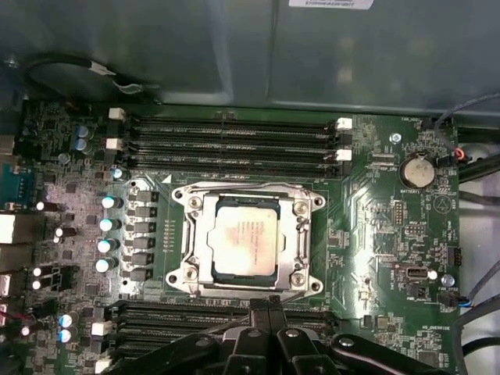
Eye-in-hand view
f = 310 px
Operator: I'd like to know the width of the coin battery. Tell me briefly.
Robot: Somewhere near 0.9 inches.
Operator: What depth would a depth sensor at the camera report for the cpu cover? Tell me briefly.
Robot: 7.9 inches or so.
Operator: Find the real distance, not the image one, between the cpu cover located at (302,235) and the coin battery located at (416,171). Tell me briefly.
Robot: Approximately 3.4 inches.
